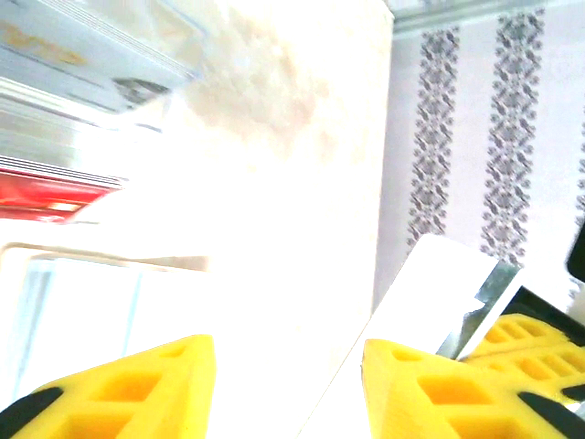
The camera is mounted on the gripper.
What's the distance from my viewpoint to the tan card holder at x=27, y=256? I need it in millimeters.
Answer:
197 mm.
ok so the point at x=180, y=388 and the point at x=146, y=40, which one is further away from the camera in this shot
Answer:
The point at x=146, y=40.
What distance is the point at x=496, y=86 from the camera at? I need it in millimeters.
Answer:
642 mm.
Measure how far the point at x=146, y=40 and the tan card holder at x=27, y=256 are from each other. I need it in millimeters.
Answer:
161 mm.
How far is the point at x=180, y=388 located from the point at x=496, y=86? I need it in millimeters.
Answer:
753 mm.
